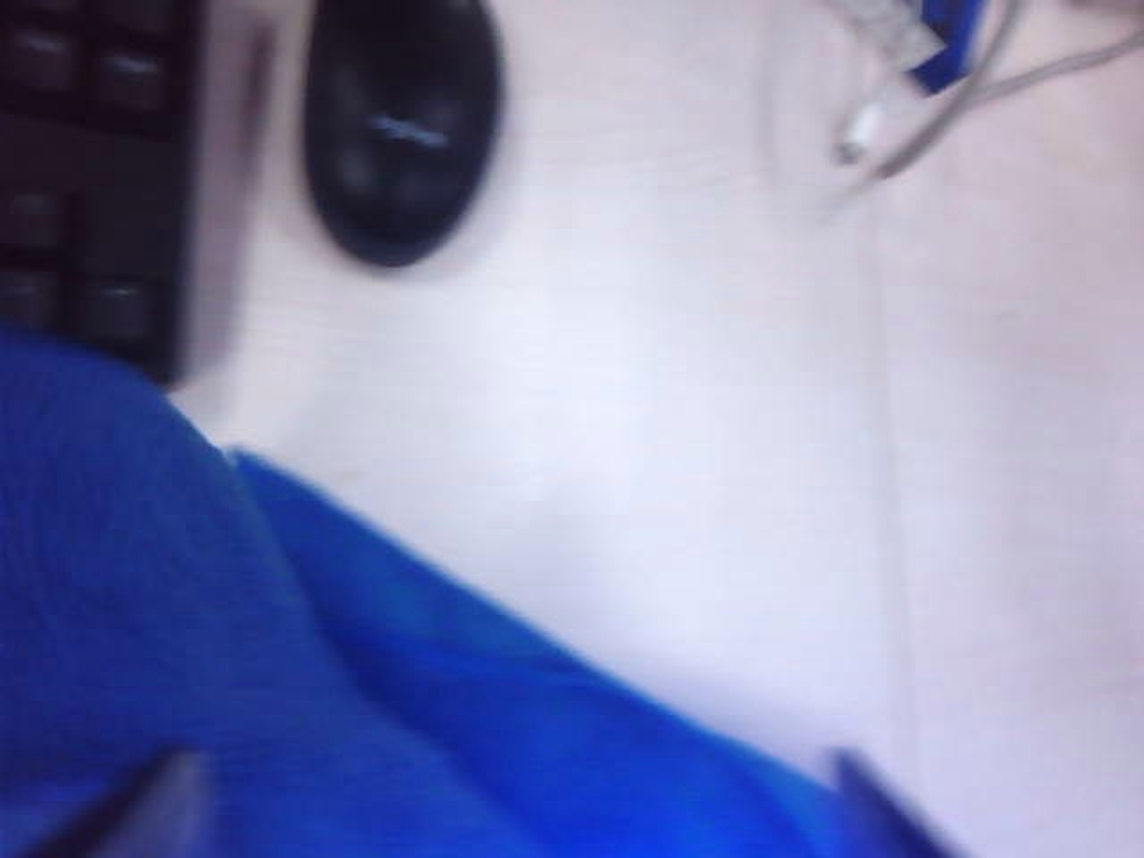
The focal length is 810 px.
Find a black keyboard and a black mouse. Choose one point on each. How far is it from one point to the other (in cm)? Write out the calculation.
Black keyboard: pixel (97, 72), depth ~ 19.7 cm
Black mouse: pixel (403, 90), depth ~ 23.8 cm
Difference across the image ~ 6.6 cm
Depth difference = 23.8 - 19.7 = 4.1 cm
Distance = sqrt(difference across the image**2 + depth difference**2) = sqrt(6.6**2 + 4.1**2) = 7.8 cm
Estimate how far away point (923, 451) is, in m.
0.372
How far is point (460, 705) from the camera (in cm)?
23.6
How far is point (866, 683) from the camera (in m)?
0.329
